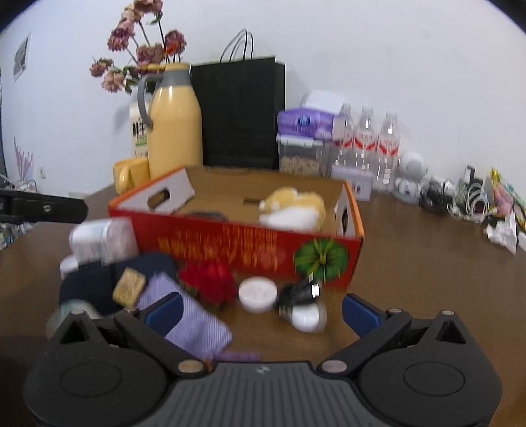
The red flower sits, compared with the light bulb, to the left in the photo.
Given the location of the light bulb @ column 304, row 307, the move that brings the white round lid @ column 257, row 293 there in camera terms is 4.6 centimeters right, 0.9 centimeters down and 2.3 centimeters back.
